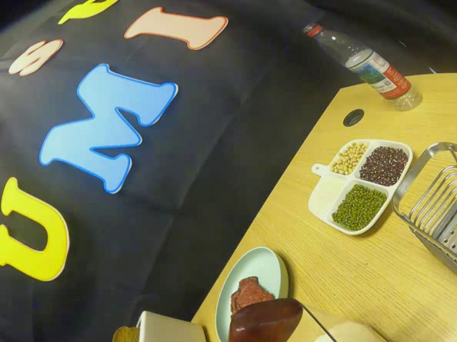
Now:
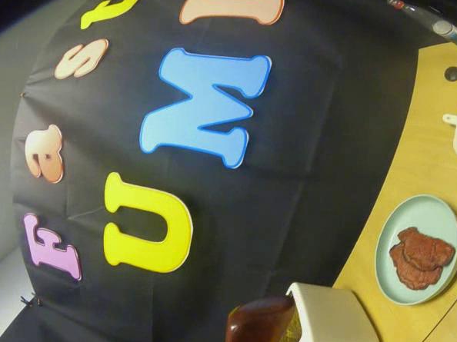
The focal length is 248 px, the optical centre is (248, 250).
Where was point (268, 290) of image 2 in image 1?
[135, 311]
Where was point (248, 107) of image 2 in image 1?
[138, 135]
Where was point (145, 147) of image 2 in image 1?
[42, 159]
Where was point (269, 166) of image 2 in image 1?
[145, 196]
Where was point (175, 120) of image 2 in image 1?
[73, 137]
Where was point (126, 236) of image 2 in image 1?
[13, 240]
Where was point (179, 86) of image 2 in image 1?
[88, 104]
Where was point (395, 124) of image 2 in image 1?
[280, 169]
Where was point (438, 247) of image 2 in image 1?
[266, 301]
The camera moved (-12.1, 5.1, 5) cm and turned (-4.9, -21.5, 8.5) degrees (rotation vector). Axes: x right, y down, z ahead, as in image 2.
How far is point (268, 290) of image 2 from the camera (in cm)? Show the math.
In image 1: (135, 311)
Lens distortion: too large to triangulate
Depth: about 76.2 cm
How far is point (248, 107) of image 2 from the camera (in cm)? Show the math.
In image 1: (138, 135)
Lens distortion: too large to triangulate
Depth: about 50.5 cm
